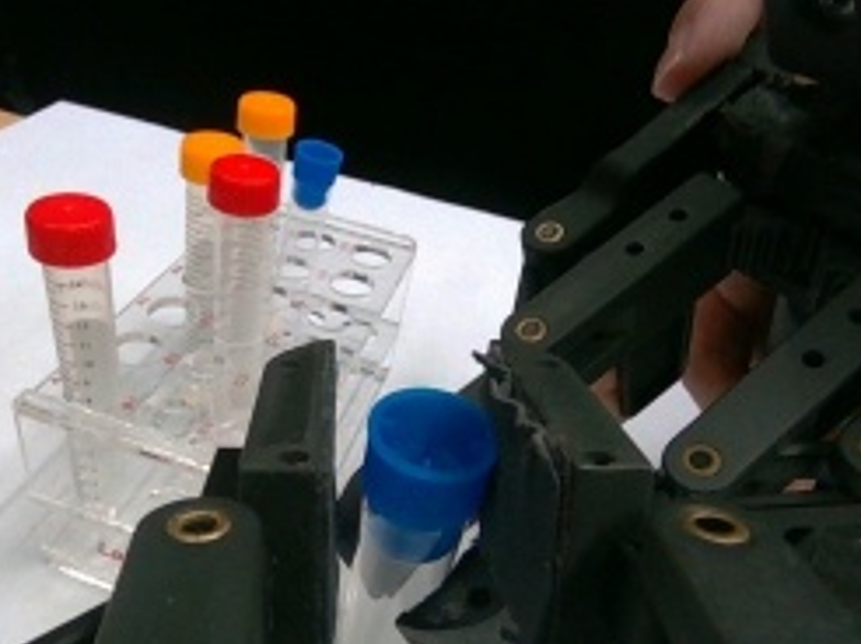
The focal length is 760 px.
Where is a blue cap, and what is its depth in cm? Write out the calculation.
Pixel: (428, 432)
Opposite edges: (416, 562), (438, 391)
Apparent size = √((438 - 416)² + (562 - 391)²) = 172 px
Real size ≈ 2.2 cm
Depth = focal length × real size / apparent size = 760 × 2.2 / 172 = 9.7 cm
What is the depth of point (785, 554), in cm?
6.3
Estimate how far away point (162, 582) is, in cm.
6.2
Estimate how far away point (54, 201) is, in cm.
18.8
